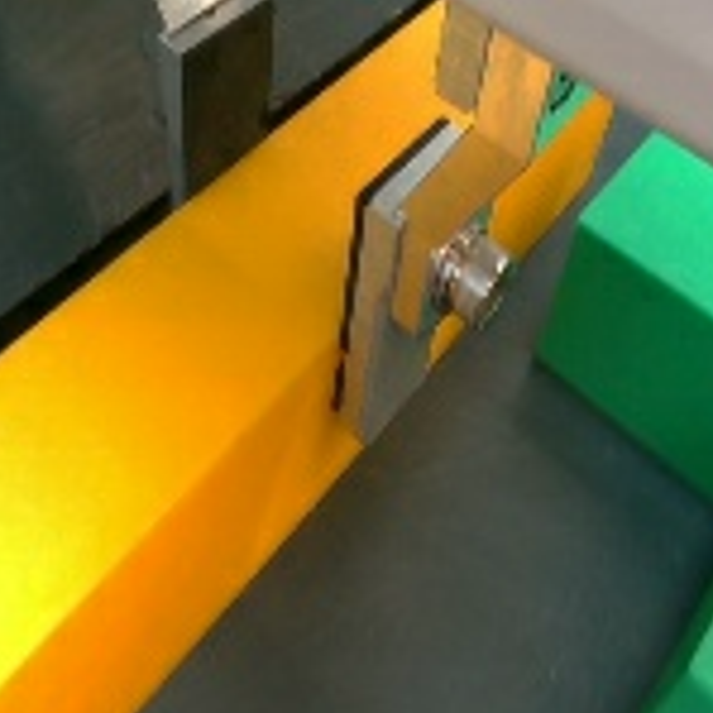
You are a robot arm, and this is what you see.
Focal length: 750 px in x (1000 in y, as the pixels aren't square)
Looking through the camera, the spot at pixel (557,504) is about 16 centimeters away.
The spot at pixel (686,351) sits 16 centimeters from the camera.
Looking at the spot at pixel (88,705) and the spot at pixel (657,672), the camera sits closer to the spot at pixel (88,705).
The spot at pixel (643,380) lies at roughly 16 centimeters from the camera.
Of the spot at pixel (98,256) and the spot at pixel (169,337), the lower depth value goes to the spot at pixel (169,337).
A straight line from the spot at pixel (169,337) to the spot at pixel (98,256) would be 7 centimeters long.
